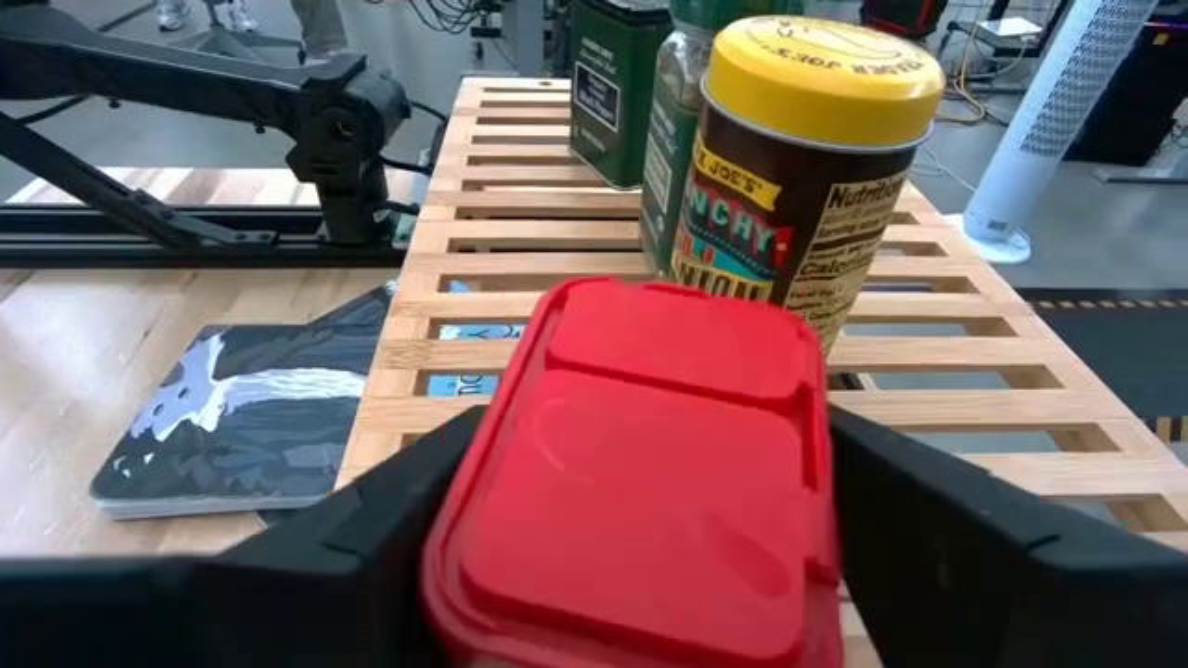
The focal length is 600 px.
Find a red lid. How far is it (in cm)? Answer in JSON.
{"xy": [628, 550], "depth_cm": 6.7}
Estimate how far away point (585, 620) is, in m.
0.062
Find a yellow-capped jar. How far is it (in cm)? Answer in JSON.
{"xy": [823, 89], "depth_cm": 11.4}
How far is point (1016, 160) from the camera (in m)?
1.889
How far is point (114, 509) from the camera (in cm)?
32.6
